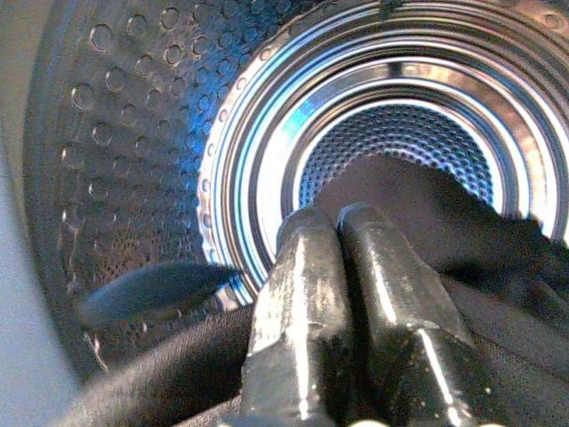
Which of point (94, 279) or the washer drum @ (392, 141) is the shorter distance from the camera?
Point (94, 279).
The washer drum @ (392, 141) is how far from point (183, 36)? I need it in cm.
33.2 centimeters.
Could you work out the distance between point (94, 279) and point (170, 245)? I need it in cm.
16.6 centimeters.
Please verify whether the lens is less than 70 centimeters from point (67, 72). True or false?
True.
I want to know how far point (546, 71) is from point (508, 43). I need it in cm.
5.7 centimeters.
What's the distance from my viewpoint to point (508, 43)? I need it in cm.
45.4 centimeters.
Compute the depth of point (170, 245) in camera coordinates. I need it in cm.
51.4 centimeters.
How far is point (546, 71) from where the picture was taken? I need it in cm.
44.4 centimeters.
